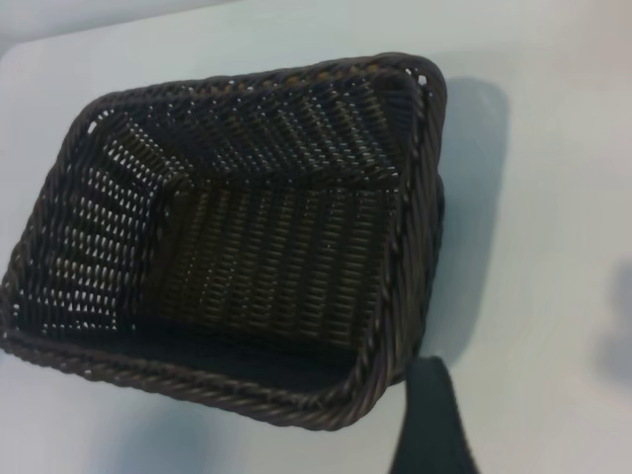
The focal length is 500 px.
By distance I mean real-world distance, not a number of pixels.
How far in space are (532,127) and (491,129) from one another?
2.7cm

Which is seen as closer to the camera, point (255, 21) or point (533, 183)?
point (533, 183)

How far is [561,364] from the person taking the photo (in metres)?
0.272

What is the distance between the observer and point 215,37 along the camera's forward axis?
48.4 centimetres

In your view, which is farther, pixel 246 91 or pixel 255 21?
pixel 255 21

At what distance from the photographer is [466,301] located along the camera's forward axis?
310mm

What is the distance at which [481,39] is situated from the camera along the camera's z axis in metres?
0.393

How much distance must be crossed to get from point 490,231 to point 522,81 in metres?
0.120

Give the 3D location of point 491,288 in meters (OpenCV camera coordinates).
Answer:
(0.104, 0.038, 0.308)

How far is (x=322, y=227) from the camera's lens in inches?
14.20

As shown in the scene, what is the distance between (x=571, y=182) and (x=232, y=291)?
23.7cm

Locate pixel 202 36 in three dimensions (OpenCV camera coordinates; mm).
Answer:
(-112, -184, 493)

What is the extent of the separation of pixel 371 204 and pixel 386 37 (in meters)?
0.152

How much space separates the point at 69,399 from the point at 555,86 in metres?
0.426

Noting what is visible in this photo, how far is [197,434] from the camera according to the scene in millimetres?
339

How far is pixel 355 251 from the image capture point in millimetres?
343

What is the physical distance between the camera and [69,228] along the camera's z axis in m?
0.355

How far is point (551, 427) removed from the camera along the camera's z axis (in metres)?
0.259

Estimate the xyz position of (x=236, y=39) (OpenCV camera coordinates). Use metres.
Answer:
(-0.076, -0.173, 0.471)

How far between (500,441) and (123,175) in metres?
0.310

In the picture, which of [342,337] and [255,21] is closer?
[342,337]
